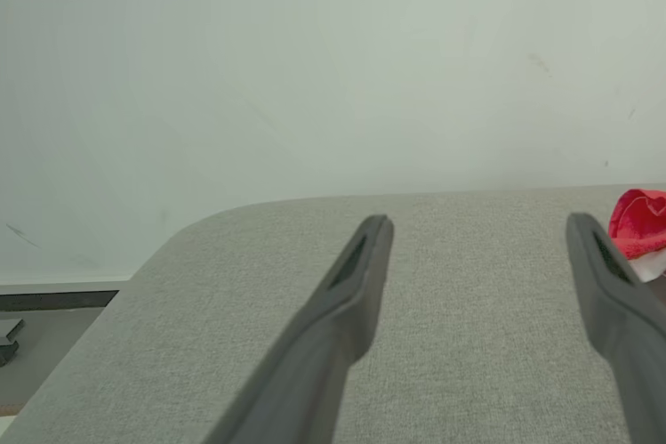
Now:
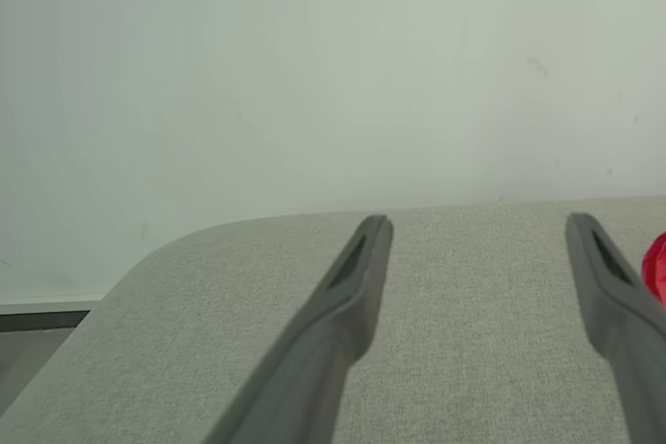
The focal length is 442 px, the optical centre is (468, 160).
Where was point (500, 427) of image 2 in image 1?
[495, 369]
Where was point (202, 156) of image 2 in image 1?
[221, 144]
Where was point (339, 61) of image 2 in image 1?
[350, 56]
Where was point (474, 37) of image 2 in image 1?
[478, 34]
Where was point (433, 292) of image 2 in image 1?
[439, 262]
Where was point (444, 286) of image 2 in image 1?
[448, 257]
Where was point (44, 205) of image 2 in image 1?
[71, 190]
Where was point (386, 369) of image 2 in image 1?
[398, 324]
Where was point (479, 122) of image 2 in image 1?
[482, 114]
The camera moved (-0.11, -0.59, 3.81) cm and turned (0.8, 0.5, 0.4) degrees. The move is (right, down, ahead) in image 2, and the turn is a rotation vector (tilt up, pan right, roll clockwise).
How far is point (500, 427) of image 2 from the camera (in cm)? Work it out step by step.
Match in image 1: (495, 369)
Lens distortion: small
With the camera's turn undone = (495, 369) rotated by (-0.8, -0.5, -0.4) degrees = (493, 376)
Parallax in y = 376 − 427 = -51 px
Pixels from centre = 376 − 160 = 216 px
Depth = (focal length × move down − pixels from centre × move ahead) / parallax = (442 × (-0.59) − 216 × 3.81) / (-51) = (-260.78 − 822.96) / (-51) = -1083.74 / (-51) = 21.2 cm
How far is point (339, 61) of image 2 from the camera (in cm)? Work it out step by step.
Match in image 1: (350, 56)
Lens distortion: small
With the camera's turn undone = (350, 56) rotated by (-0.8, -0.5, -0.4) degrees = (346, 63)
Parallax in x = 346 − 339 = 7 px, too small to triangulate
Depth ≈ 59.6 cm
